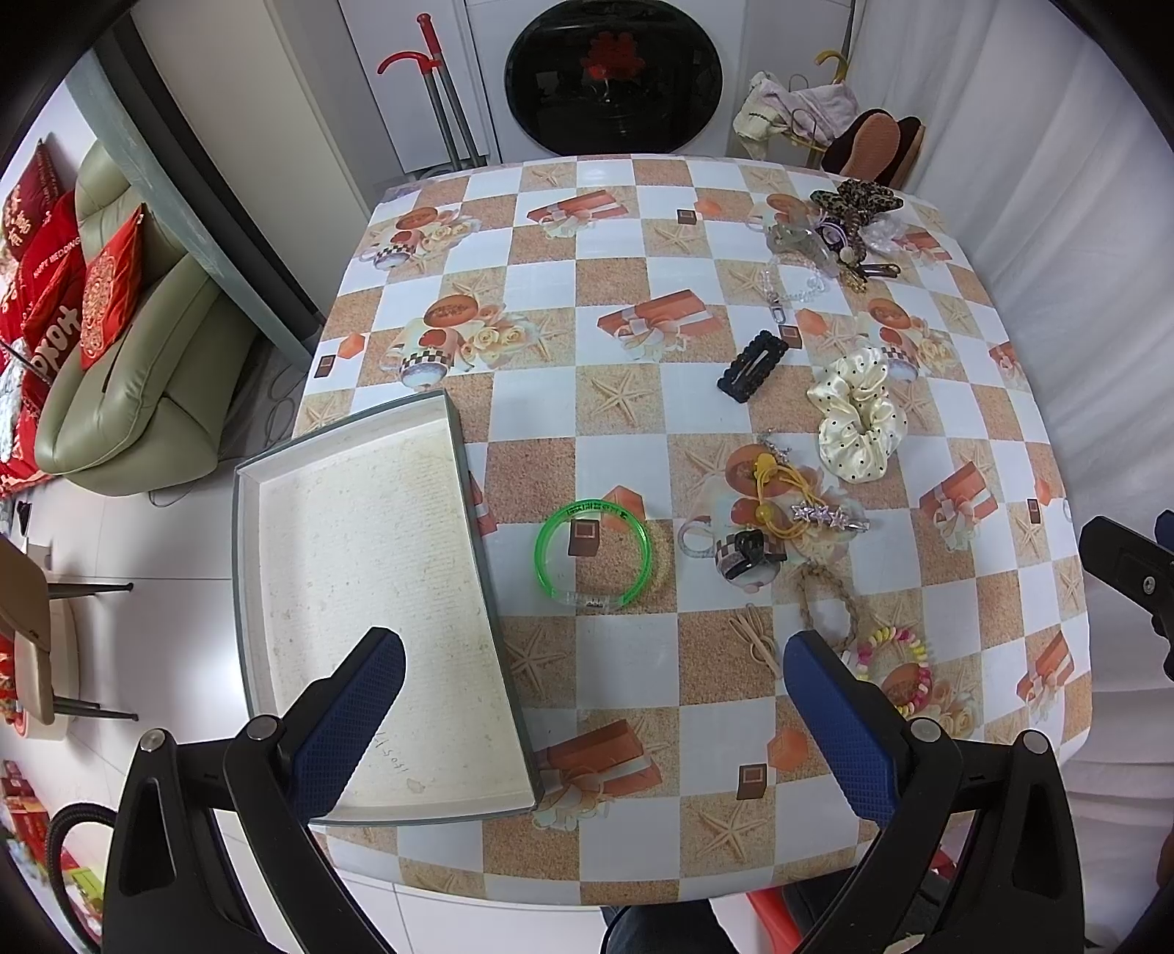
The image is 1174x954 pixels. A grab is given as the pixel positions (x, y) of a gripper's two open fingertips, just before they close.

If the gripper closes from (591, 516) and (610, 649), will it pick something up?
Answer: No

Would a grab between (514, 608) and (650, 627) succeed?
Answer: No

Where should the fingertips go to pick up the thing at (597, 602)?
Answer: [[528, 576], [655, 533]]

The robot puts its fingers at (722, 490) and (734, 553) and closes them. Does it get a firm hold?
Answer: No

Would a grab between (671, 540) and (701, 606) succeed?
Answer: No

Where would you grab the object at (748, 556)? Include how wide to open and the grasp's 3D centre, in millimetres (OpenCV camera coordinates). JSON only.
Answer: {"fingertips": [[735, 519], [759, 583]], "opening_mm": 47, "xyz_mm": [105, 33, 292]}

